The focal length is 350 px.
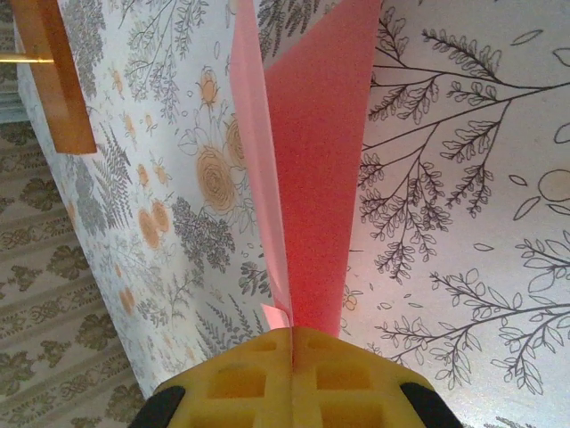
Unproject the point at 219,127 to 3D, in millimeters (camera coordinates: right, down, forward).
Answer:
(-39, -49, 197)

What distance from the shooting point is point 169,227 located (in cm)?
29.2

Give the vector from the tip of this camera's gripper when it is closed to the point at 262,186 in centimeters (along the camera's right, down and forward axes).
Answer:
(-0.8, -4.3, 0.7)

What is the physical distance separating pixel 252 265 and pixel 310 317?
0.074 m

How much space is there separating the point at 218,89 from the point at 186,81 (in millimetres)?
34

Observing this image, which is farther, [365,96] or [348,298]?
[348,298]

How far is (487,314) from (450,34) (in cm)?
8.9

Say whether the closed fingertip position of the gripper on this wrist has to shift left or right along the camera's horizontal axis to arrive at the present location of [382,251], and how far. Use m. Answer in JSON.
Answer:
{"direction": "right", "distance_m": 0.037}

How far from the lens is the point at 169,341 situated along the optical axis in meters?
0.388

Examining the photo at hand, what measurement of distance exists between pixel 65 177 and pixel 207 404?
23.58 inches

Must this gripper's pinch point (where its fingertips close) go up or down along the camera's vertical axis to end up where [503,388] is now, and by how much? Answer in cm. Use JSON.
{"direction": "down", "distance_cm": 2.5}

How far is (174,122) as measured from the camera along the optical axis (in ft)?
0.768

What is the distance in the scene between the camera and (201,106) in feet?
0.669

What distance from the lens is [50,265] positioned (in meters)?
0.631

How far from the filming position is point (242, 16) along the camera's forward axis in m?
0.086

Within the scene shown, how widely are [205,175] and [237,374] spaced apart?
0.557ft

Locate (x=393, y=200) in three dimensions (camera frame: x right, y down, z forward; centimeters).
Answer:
(3.9, -0.5, 12.9)

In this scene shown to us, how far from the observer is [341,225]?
0.140 m

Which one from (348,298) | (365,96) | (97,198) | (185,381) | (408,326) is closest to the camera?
(185,381)

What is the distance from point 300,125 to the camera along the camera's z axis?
13.2 cm

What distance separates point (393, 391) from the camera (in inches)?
2.38

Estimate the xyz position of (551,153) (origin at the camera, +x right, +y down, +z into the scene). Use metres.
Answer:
(0.070, -0.016, 0.091)

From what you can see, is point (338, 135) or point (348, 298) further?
point (348, 298)

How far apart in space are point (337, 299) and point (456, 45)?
0.337ft

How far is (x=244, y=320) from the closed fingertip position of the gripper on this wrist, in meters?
0.157

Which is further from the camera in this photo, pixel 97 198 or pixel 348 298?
pixel 97 198

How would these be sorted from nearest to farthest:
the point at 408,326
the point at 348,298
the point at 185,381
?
the point at 185,381 < the point at 408,326 < the point at 348,298
